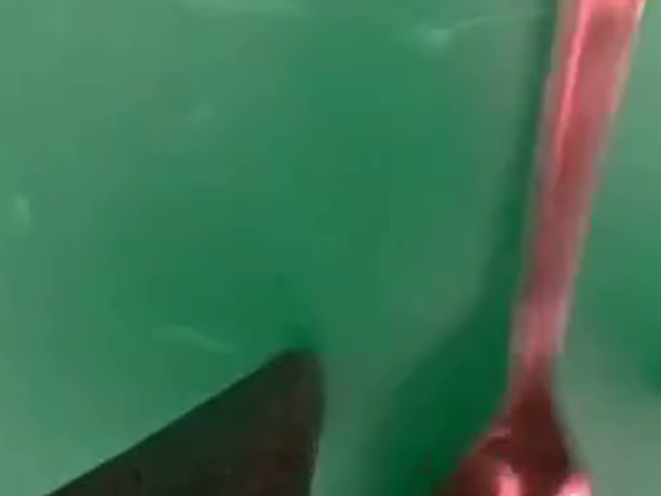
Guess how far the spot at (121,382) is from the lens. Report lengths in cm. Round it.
~11 centimetres.
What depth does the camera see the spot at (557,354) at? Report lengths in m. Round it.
~0.11 metres.
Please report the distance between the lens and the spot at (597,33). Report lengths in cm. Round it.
~9 centimetres.
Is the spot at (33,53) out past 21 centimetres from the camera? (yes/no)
No.
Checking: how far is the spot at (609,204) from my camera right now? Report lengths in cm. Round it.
~10 centimetres.
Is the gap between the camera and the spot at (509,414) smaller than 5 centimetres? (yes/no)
No.
